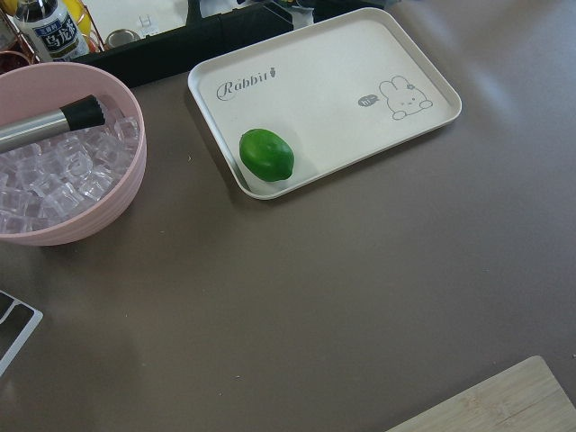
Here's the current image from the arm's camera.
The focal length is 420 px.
**Question:** what is distance of the pink ice bowl located at (127, 189) to the camera
Answer in m.
**Answer:** approx. 0.398m

**Question:** I need to know: is the spot at (262, 29) over 0.8m from the camera?
**Answer:** no

**Question:** Need depth of the spot at (396, 47) from the camera. Answer in m.
**Answer:** approx. 0.593m

**Question:** How far from the camera would you say the spot at (254, 61) is, in m?
**Answer:** approx. 0.577m

**Question:** How far apart, point to point, are the pink ice bowl located at (127, 189) and the spot at (254, 61), in m?
**Answer:** approx. 0.281m

**Question:** Estimate the distance from the camera to the spot at (374, 216). Answer in m.
**Answer:** approx. 0.477m

**Question:** Which object has the greater depth, the spot at (204, 94) or the spot at (225, 265)?
**Answer:** the spot at (204, 94)

